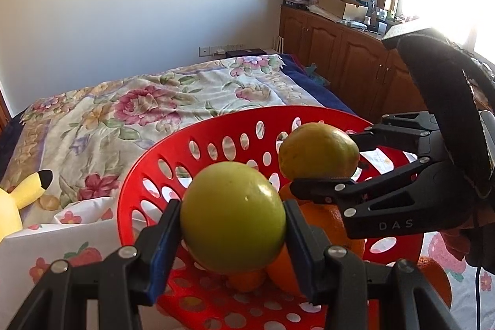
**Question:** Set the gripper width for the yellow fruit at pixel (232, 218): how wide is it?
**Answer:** 4.5 centimeters.

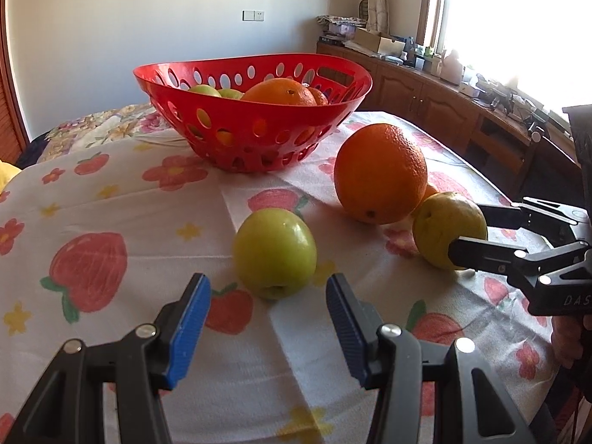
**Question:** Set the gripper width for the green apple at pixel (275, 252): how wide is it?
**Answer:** 4.7 centimeters.

